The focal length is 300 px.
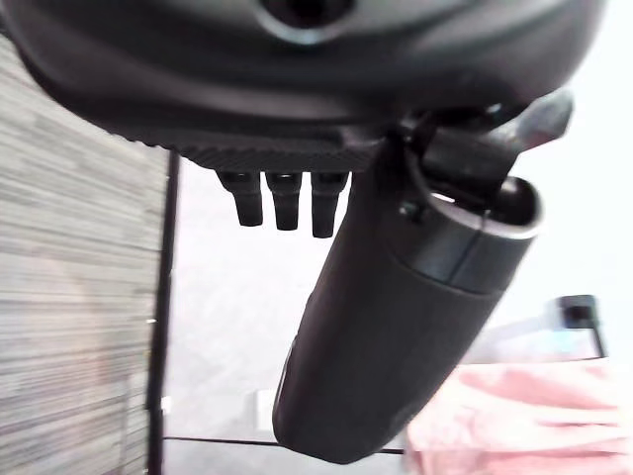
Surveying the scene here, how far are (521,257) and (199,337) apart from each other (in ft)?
3.070

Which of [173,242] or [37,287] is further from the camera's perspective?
[173,242]

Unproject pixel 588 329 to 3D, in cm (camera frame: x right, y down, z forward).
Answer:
(47.9, 14.0, 53.2)

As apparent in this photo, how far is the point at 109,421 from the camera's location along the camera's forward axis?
794 mm

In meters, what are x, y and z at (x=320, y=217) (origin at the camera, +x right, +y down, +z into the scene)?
(0.001, -0.017, 0.150)

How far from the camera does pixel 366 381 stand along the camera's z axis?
0.073m

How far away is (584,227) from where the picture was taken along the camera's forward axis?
1.854 ft

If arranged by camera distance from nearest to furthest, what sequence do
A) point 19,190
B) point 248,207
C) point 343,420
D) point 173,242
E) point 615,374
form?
1. point 343,420
2. point 248,207
3. point 615,374
4. point 19,190
5. point 173,242

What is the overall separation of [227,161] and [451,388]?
595 millimetres

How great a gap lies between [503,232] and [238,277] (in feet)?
2.790

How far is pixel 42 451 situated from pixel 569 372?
3.539 feet

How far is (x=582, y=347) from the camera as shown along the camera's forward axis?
53.3 cm

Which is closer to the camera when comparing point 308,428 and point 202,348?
point 308,428

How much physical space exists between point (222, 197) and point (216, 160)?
0.901 metres

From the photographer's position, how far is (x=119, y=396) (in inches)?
32.74

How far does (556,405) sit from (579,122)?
540 mm

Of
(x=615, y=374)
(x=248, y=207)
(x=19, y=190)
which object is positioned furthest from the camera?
(x=19, y=190)

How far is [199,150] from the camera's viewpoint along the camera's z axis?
0.246 feet

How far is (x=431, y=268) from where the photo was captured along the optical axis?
5.4 centimetres

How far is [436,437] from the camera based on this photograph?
532mm

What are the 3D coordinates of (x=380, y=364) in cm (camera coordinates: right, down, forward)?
(1.4, 2.6, 6.8)

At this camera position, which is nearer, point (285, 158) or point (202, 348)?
point (285, 158)

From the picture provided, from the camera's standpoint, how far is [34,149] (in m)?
0.709
